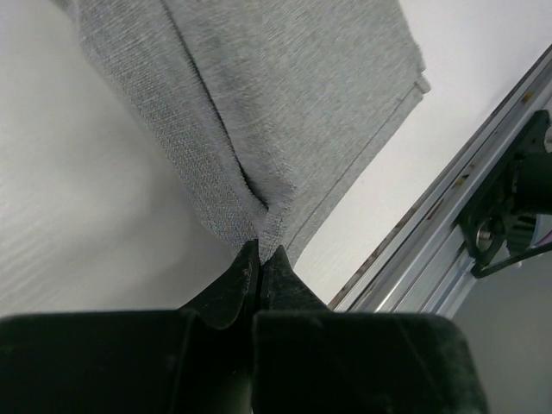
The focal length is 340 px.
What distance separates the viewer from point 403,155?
0.840 ft

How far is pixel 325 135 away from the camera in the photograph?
0.197m

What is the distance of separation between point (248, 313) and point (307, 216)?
12.2 centimetres

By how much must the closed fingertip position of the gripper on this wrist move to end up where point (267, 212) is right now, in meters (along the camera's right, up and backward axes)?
(0.001, 0.016, -0.016)

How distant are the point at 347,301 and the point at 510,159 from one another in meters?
0.245

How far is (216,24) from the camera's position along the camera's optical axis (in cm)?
14.5

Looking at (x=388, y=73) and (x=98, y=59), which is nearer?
(x=98, y=59)

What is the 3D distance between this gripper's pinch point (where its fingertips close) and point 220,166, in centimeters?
4.4

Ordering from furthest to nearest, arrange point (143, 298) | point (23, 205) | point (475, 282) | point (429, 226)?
point (475, 282)
point (429, 226)
point (143, 298)
point (23, 205)

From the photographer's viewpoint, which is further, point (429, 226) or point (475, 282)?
point (475, 282)

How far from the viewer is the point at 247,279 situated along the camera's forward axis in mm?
99

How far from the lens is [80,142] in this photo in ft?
0.437

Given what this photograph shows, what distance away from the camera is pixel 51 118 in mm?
127

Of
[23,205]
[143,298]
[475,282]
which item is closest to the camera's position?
[23,205]

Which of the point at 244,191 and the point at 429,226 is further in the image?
the point at 429,226

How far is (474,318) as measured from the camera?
0.345 metres

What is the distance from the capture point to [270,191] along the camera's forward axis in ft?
0.554

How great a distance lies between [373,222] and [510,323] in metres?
0.277

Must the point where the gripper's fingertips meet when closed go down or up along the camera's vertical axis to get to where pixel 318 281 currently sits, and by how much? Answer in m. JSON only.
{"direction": "down", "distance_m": 0.029}

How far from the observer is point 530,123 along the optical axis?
371 millimetres

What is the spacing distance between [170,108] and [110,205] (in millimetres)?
49

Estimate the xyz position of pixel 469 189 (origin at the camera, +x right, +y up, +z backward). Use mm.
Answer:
(182, 21, -318)

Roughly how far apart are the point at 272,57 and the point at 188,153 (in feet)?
0.209

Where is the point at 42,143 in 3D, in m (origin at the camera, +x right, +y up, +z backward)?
(-0.089, 0.026, -0.126)

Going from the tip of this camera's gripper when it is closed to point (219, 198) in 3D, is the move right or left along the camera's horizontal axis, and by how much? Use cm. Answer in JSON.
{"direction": "left", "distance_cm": 2.2}

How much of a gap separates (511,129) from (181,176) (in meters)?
0.364

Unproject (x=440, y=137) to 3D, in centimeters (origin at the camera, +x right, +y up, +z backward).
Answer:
(13.6, 6.3, -28.2)
